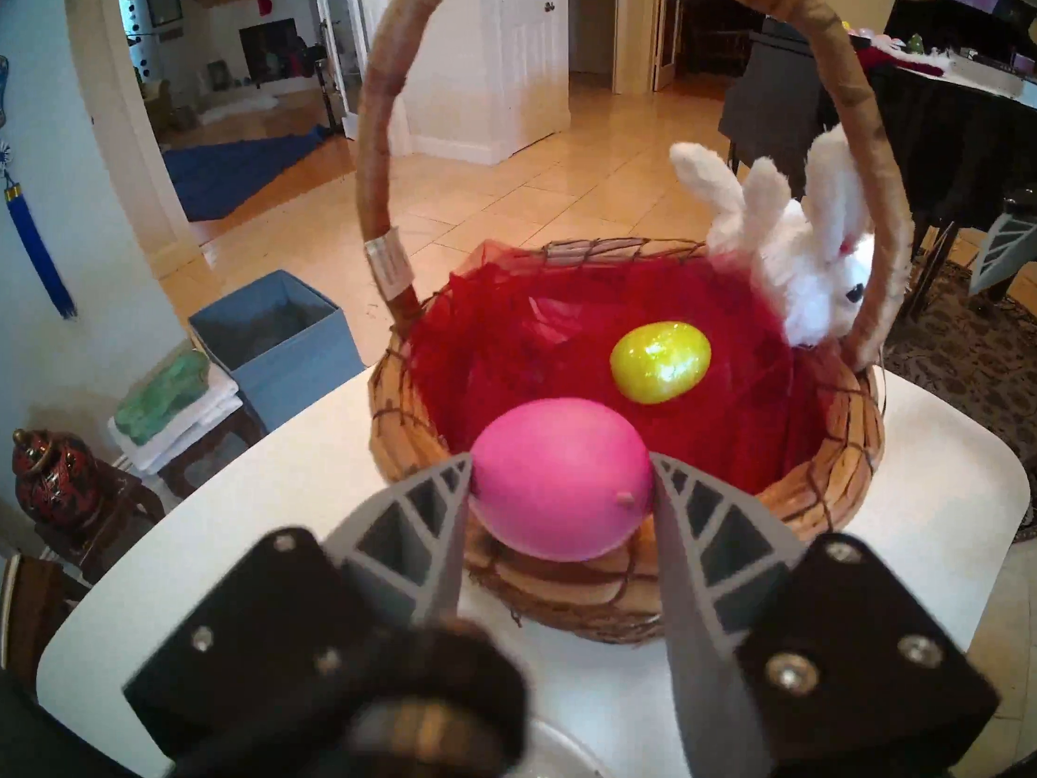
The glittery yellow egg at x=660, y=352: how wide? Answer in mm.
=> About 44 mm across.
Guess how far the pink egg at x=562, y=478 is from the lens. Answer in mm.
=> I'd say 110 mm.
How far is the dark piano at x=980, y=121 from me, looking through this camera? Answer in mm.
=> The camera is 696 mm from the dark piano at x=980, y=121.
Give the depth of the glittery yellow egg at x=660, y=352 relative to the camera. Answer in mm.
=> I'd say 191 mm.
